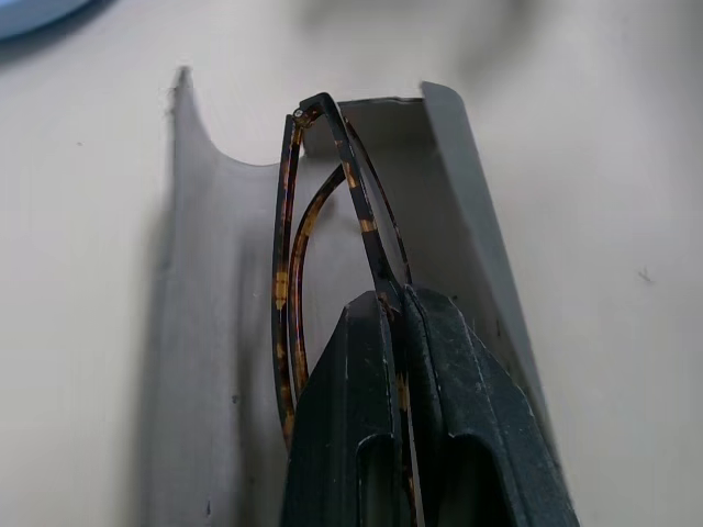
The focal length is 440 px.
Q: Give an estimate of the distance between the surface at column 255, row 332 and the surface at column 395, row 301.
A) 7.1 cm B) 4.2 cm
A: A
Q: What's the range from the camera to the surface at column 394, row 406?
A) 2.9 cm B) 6.2 cm
A: B
Q: the surface at column 395, row 301 or the surface at column 509, row 417 nearer to camera
A) the surface at column 509, row 417 B) the surface at column 395, row 301
A: A
Q: Which one is farther, camera-wise: the surface at column 404, row 60 or the surface at column 255, row 332?
A) the surface at column 404, row 60 B) the surface at column 255, row 332
A: A
Q: What's the distance to the surface at column 643, row 318 from the camera position?
A) 13.3 cm B) 4.9 cm C) 8.1 cm
A: A
Q: Measure the straight-line distance from the surface at column 404, row 60 to the surface at column 509, row 417.
A) 9.3 cm B) 16.5 cm
A: B
Q: what is distance of the surface at column 116, row 489 to the camera
A) 19.7 cm B) 12.5 cm C) 31.1 cm
A: B
Q: Between the surface at column 394, row 406 and the surface at column 116, row 489, how far is it?
A) 22.8 cm B) 5.2 cm C) 10.8 cm D) 47.8 cm
A: C
